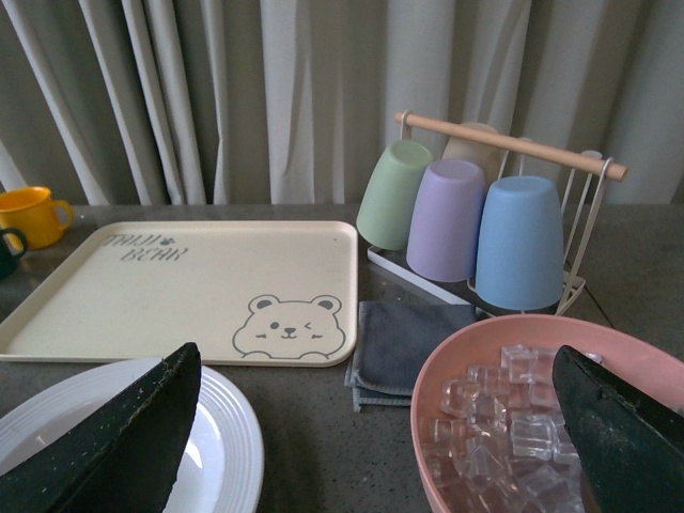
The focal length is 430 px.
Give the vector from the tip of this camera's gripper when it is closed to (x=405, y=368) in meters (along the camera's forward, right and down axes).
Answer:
(0.281, 0.049, 0.073)

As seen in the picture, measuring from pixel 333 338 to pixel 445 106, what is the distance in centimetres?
35.2

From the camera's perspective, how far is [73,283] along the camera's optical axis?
0.520m

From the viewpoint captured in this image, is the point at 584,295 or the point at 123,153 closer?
the point at 584,295

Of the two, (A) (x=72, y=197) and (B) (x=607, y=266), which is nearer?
(B) (x=607, y=266)

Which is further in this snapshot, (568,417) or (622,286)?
(622,286)

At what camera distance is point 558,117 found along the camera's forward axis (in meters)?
0.586

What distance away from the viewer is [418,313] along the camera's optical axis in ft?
1.429

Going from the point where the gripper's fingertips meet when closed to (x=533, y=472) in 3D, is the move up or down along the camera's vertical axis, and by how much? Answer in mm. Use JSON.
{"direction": "down", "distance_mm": 104}

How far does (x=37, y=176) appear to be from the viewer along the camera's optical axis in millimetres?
685

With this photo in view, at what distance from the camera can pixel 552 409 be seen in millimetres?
298

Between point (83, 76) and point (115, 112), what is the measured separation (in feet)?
0.228

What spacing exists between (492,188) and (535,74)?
12.14 inches

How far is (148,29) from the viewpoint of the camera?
54.2 centimetres

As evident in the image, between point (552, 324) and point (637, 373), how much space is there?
0.200ft

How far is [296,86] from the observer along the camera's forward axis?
1.874ft

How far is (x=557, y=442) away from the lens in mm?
262

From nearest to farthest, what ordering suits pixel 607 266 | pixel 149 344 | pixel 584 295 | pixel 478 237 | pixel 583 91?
pixel 478 237 < pixel 149 344 < pixel 584 295 < pixel 607 266 < pixel 583 91

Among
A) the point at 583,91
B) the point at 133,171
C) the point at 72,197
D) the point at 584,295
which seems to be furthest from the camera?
the point at 72,197

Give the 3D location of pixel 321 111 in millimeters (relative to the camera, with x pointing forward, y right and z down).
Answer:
(604, -30, -213)

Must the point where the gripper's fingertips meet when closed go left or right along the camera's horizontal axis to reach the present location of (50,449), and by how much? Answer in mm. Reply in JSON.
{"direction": "left", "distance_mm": 53}

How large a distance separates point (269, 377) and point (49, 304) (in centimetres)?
29.4

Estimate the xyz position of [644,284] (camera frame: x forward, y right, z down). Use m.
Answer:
(0.498, 0.358, 0.028)

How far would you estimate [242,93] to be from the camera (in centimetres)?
60.4

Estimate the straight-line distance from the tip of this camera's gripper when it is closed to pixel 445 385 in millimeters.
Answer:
219

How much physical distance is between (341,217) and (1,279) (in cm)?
45.6

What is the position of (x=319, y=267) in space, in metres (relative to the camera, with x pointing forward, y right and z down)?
(0.537, -0.029, 0.008)
